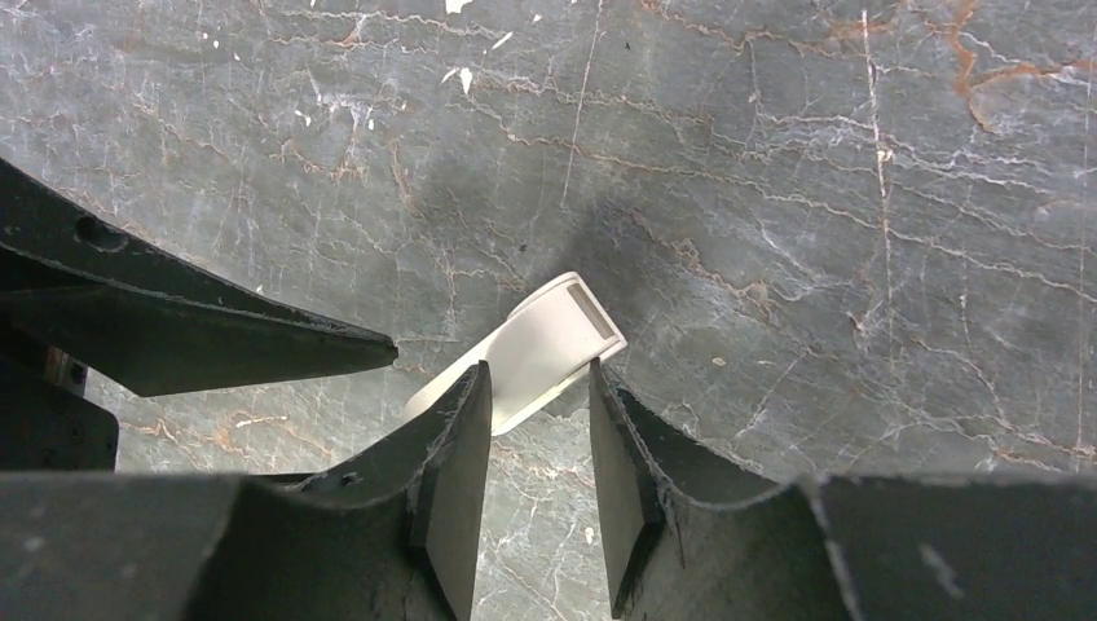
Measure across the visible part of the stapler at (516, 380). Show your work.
Actual span ≈ 2.5 cm
Edges: (486, 338), (538, 410)
Span in pixels = √((538 − 486)² + (410 − 338)²) = 89 px
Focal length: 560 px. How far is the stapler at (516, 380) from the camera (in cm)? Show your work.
Depth = focal length × actual span ÷ span in pixels = 560 × 2.5 ÷ 89 = 15.7 cm
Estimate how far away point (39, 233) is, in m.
0.111
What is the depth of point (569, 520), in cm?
18.9
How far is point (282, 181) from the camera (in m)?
0.225
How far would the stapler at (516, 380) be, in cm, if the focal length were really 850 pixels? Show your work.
Depth = focal length × actual span ÷ span in pixels = 850 × 2.5 ÷ 89 = 23.9 cm
